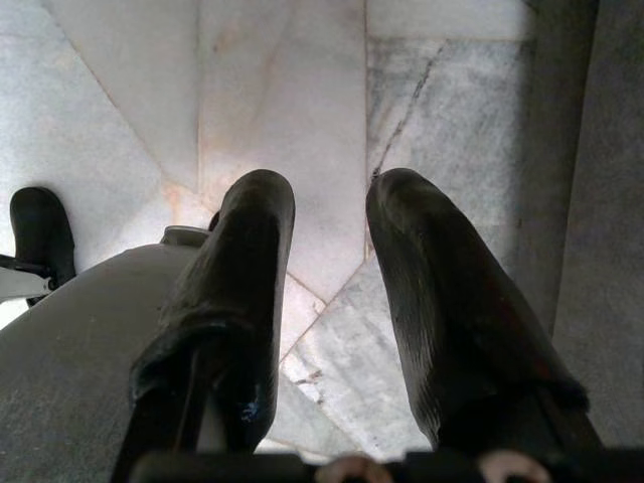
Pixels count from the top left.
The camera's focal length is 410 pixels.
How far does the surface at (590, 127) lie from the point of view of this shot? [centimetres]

40 cm, roughly.

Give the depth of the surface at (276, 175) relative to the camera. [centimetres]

Estimated at 9 cm.

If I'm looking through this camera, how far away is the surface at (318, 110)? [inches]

I'd estimate 24 in.

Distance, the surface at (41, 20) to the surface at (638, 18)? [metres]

Close to 0.70 m.

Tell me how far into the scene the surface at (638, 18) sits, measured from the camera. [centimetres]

Around 34 cm.

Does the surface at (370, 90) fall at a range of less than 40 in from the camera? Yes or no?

yes

